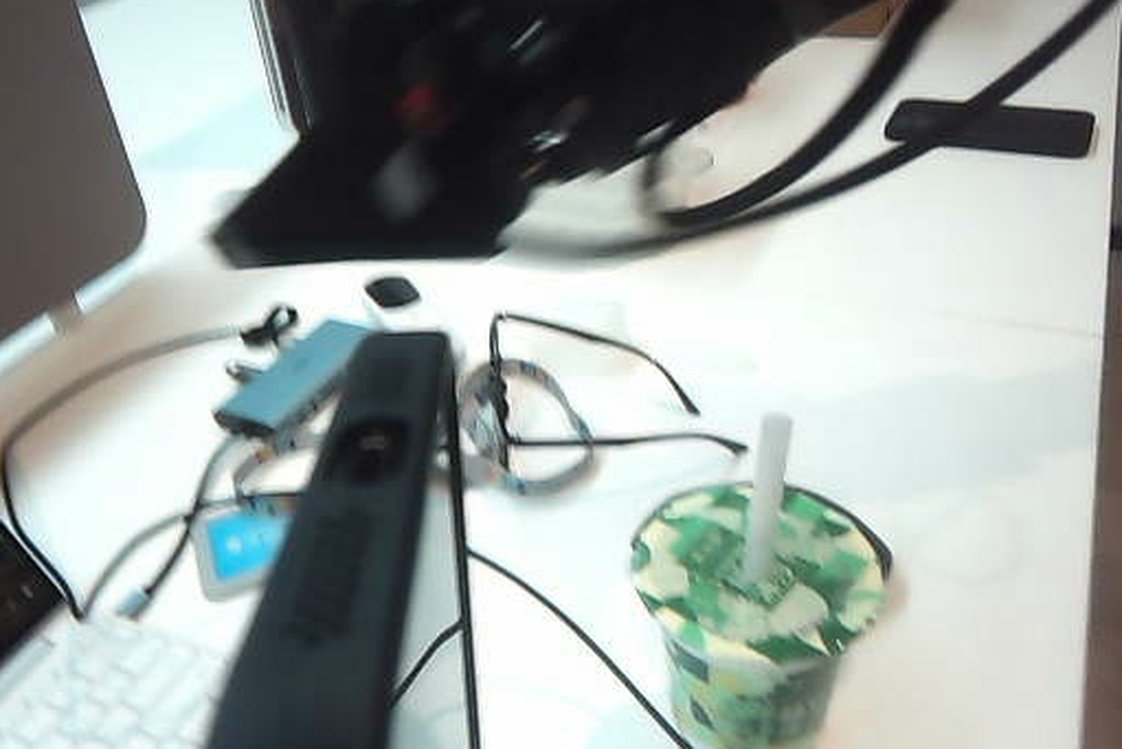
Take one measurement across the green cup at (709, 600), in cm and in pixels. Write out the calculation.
Actual size: about 8.2 cm
Edges: (633, 563), (838, 664)
Size in pixels = sqrt((838 - 633)^2 + (664 - 563)^2) = 229 px
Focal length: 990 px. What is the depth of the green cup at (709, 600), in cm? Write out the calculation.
Distance from the camera = focal length * actual size / size in pixels = 990 * 8.2 / 229 = 35.4 cm
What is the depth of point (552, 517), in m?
0.552
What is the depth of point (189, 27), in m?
1.426
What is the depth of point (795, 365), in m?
0.642
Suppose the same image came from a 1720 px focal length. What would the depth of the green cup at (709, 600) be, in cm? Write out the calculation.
Distance from the camera = focal length * actual size / size in pixels = 1720 * 8.2 / 229 = 61.6 cm
